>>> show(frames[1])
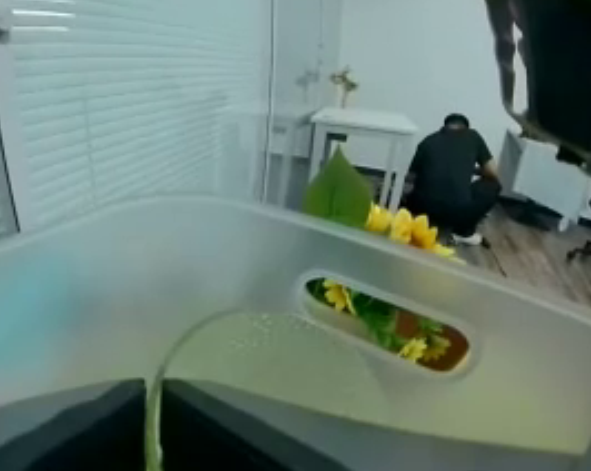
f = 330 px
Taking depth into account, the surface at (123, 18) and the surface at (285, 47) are 106.2 centimeters apart.
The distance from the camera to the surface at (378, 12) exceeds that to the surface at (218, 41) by 237.9 centimeters.
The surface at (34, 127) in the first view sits 33.2 centimeters from the camera.
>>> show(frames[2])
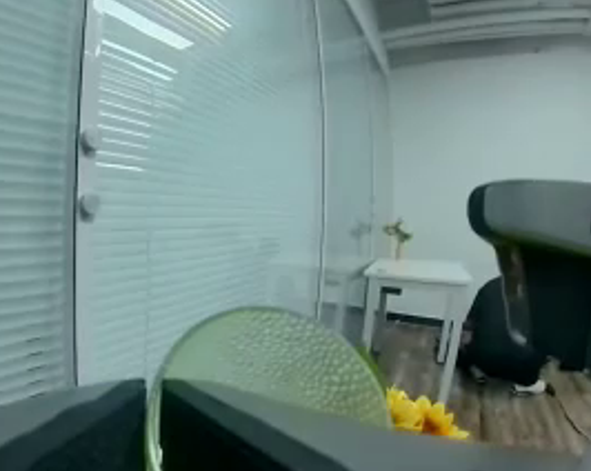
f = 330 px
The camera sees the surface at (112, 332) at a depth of 48.6 centimeters.
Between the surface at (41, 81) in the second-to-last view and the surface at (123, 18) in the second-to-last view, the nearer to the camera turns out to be the surface at (41, 81) in the second-to-last view.
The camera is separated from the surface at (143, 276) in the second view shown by 54.7 centimeters.
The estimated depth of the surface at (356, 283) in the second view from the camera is 222.3 centimeters.
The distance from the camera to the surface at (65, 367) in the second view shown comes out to 39.8 centimeters.
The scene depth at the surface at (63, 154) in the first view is 39.7 centimeters.
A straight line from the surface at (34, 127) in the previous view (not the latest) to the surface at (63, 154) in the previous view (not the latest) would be 6.9 centimeters long.
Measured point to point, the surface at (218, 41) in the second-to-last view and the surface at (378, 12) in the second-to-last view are 311.7 centimeters apart.
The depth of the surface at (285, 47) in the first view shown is 138.1 centimeters.
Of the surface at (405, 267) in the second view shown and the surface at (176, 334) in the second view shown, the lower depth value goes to the surface at (176, 334) in the second view shown.
